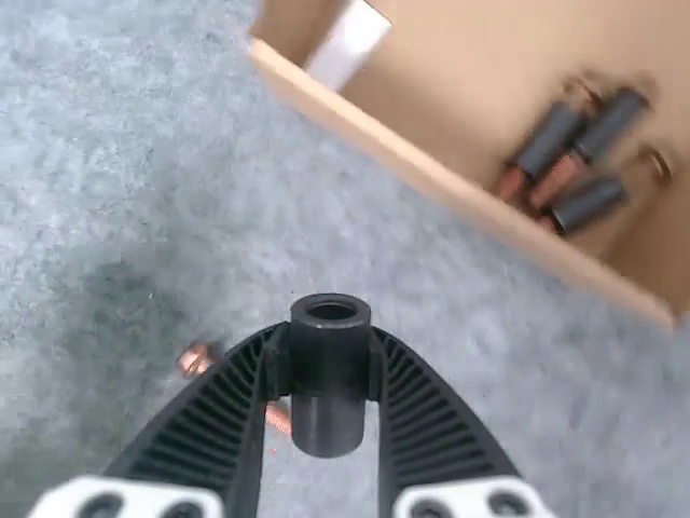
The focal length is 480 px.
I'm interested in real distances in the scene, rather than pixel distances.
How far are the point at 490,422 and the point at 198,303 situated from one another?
0.16 m

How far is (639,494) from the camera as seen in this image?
10.38 inches

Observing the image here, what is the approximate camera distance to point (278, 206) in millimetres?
238

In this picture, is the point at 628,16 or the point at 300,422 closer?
the point at 300,422

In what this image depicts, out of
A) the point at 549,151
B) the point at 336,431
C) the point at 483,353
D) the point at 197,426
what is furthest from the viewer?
the point at 483,353

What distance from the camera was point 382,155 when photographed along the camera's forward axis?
0.689 ft

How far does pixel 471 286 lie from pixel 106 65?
0.20 meters

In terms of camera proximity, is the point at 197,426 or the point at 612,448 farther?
the point at 612,448

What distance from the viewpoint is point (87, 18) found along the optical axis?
22.4cm

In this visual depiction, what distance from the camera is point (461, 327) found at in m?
0.25

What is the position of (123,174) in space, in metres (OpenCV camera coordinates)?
(-0.111, -0.041, 0.234)

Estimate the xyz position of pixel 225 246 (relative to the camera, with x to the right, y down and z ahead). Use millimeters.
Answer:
(-64, -6, 240)

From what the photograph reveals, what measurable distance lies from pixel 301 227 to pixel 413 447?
0.540ft

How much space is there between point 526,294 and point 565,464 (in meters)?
0.10

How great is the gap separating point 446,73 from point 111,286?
19.3cm

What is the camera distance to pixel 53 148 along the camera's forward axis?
0.23m

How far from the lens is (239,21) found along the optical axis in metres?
0.23

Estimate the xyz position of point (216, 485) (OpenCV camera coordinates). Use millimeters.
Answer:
(-22, 35, 77)

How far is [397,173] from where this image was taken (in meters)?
0.24

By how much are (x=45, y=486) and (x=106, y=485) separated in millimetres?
242

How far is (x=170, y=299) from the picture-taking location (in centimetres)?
24.4

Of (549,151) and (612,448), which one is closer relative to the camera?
(549,151)

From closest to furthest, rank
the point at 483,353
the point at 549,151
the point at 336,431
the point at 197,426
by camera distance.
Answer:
the point at 197,426, the point at 336,431, the point at 549,151, the point at 483,353
